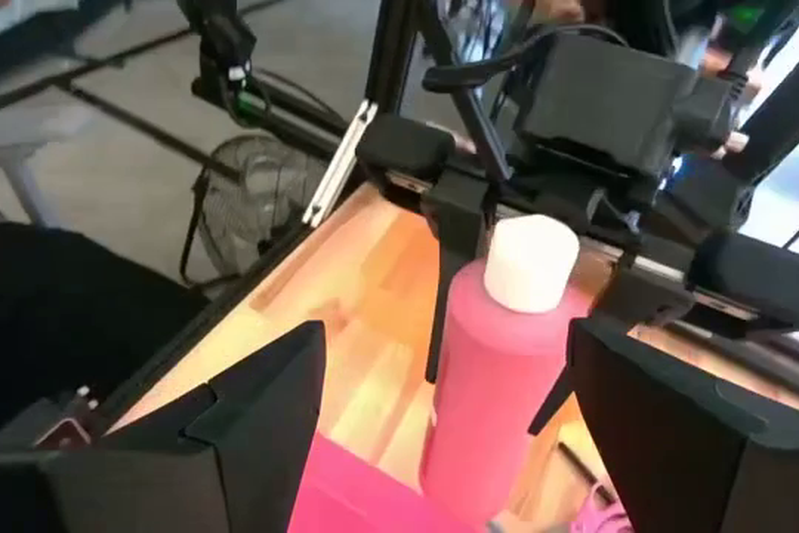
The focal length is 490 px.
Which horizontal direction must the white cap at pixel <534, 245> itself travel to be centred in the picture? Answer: Left.
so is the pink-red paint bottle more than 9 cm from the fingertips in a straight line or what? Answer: No.
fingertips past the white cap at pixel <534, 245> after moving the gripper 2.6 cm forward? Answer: No.
